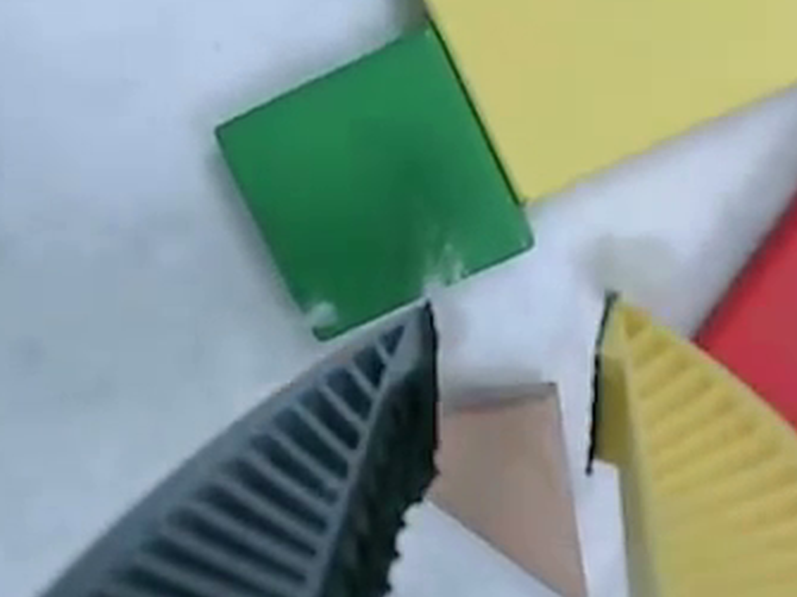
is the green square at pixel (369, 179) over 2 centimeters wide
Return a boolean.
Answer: True
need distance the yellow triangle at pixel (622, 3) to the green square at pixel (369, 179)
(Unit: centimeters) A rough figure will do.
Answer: Approx. 4 centimeters
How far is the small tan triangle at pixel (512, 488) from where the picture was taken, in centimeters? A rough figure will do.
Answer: Approx. 17 centimeters
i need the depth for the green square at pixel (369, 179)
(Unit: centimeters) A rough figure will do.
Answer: Approx. 16 centimeters
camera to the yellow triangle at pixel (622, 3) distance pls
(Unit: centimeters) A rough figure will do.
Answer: Approx. 15 centimeters
